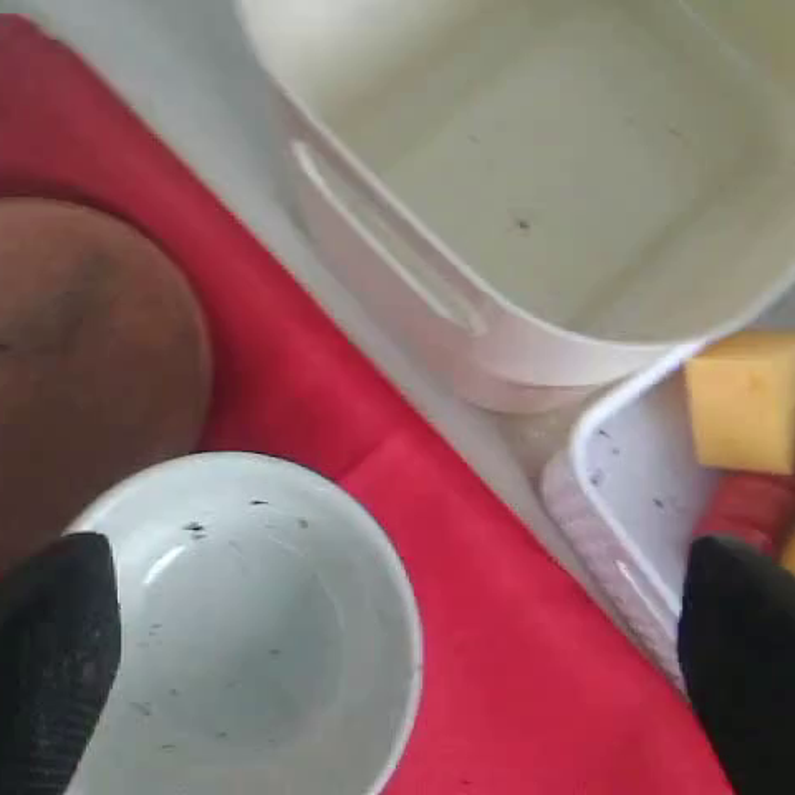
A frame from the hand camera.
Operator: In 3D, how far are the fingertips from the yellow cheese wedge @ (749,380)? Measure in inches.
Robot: 8.7 in.
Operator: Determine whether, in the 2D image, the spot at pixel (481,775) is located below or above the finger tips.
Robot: Below.
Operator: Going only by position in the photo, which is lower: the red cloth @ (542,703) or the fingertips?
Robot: The red cloth @ (542,703).
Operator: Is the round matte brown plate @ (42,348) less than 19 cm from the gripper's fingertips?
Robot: Nope.
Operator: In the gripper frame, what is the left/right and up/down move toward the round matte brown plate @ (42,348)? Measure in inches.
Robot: 5.6 in to the left, 1.4 in down.
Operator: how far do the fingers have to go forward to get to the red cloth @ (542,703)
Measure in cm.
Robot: 14.5 cm.
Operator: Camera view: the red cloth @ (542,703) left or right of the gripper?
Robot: Right.
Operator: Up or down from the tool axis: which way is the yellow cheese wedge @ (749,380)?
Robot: Down.
